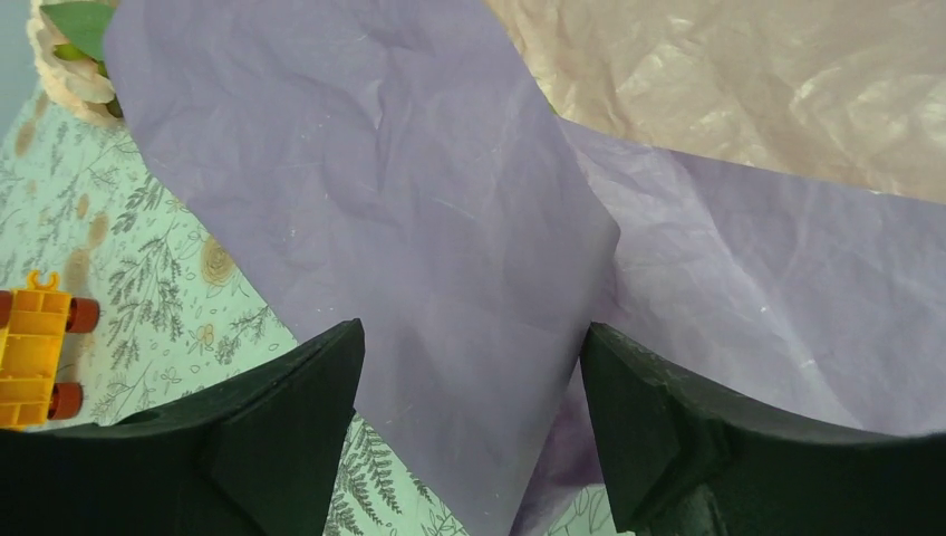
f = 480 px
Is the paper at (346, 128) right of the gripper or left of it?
left
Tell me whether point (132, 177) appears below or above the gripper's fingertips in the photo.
above
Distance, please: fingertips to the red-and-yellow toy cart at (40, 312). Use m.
0.365 m
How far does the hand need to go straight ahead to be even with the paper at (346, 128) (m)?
0.101 m
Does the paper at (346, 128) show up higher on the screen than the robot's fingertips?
yes
